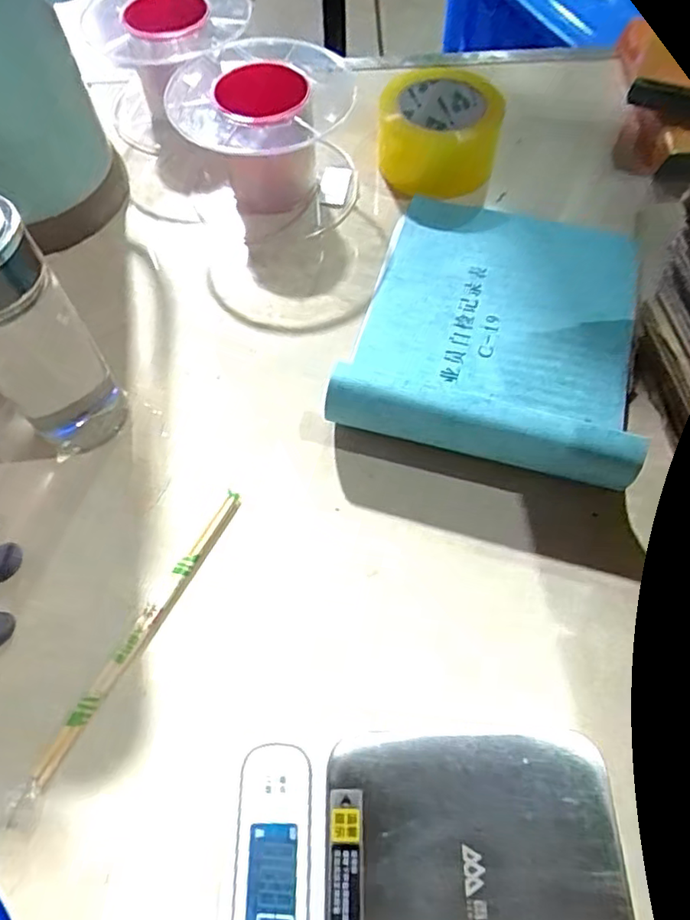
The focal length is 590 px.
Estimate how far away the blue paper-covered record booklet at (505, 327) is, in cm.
44.8
